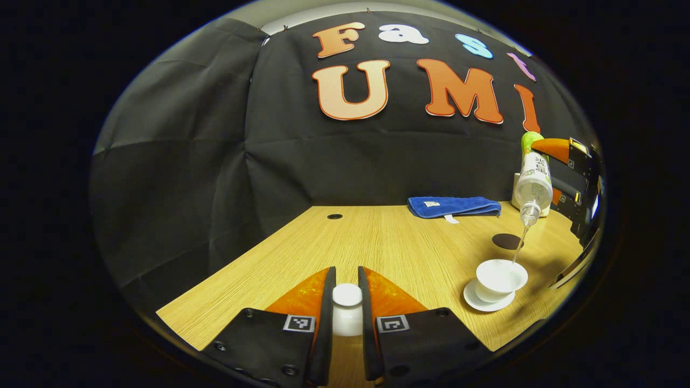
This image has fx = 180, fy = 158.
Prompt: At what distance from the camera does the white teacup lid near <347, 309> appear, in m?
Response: 0.092 m

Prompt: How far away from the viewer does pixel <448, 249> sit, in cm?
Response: 32.6 cm

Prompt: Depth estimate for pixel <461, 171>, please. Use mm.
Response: 563 mm

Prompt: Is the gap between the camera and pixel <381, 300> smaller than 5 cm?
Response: no

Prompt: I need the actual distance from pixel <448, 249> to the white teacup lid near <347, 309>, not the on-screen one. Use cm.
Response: 33.4 cm

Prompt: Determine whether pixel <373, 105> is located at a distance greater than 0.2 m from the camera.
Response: yes

